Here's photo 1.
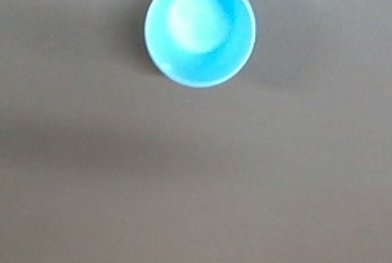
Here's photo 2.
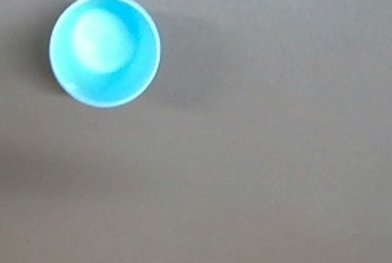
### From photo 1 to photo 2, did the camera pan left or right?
Right.

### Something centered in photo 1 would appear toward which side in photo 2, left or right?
Left.

